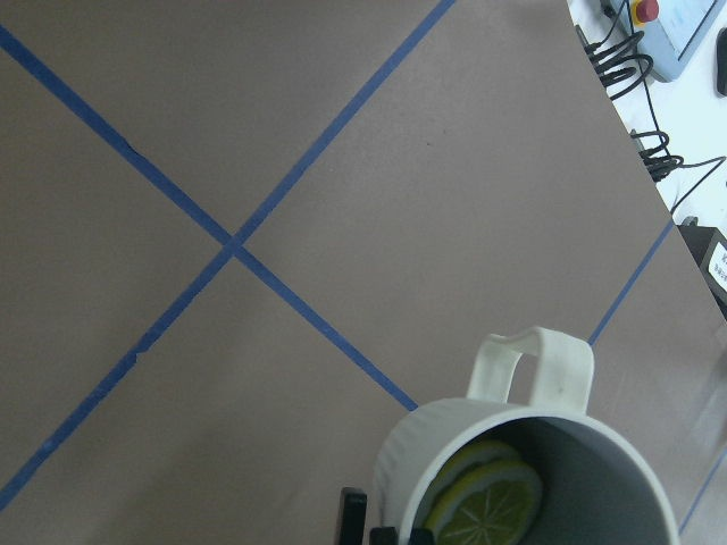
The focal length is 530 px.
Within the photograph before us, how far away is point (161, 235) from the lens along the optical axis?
0.377 m

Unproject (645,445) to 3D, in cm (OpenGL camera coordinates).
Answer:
(38.1, -23.0, -71.3)

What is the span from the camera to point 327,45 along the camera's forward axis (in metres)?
0.418

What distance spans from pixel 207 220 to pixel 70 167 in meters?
0.094

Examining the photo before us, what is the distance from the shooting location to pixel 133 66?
353 mm

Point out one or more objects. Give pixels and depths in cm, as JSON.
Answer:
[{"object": "yellow-green lemon", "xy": [483, 512], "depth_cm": 23.7}]

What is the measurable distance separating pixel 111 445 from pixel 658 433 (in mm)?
686

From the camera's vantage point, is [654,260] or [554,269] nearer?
[554,269]

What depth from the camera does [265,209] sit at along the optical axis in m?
0.411

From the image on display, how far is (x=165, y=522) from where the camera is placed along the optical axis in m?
0.405

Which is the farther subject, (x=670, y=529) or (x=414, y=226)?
(x=414, y=226)

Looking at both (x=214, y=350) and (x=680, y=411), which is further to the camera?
(x=680, y=411)

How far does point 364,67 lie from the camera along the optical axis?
0.436 meters

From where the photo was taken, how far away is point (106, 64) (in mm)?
346

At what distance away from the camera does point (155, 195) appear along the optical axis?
371 mm

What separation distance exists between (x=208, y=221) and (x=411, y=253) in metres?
0.185

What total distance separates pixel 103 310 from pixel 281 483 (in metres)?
0.206

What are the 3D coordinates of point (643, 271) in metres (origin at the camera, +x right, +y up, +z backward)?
(0.348, 0.005, -0.658)
